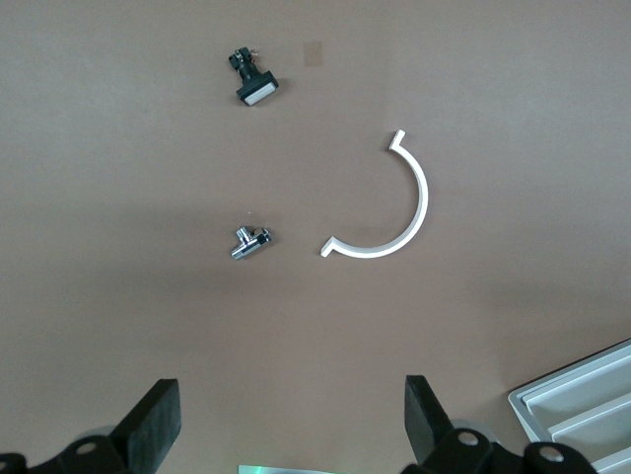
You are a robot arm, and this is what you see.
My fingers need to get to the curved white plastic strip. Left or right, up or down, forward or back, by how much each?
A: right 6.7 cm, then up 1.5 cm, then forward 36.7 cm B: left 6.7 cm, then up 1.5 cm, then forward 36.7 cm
A: right 6.7 cm, then up 1.5 cm, then forward 36.7 cm
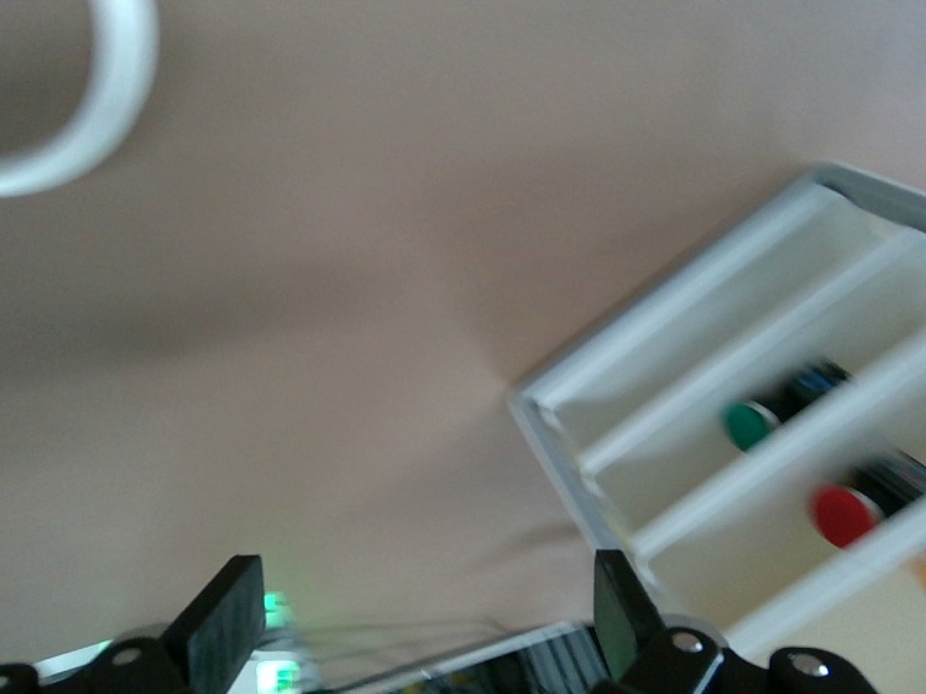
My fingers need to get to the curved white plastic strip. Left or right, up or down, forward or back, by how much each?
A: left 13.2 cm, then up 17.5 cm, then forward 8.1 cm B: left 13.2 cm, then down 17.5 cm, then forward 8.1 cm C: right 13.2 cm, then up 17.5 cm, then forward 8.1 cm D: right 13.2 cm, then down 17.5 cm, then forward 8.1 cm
A: left 13.2 cm, then up 17.5 cm, then forward 8.1 cm
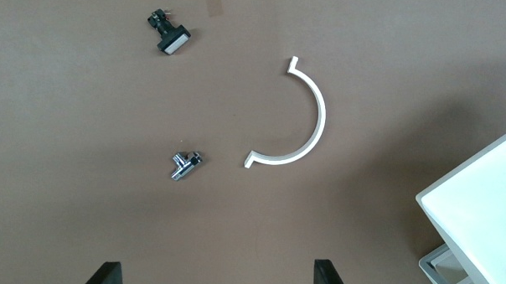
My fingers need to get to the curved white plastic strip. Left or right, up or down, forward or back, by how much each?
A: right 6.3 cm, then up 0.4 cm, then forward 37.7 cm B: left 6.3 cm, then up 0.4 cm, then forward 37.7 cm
A: right 6.3 cm, then up 0.4 cm, then forward 37.7 cm
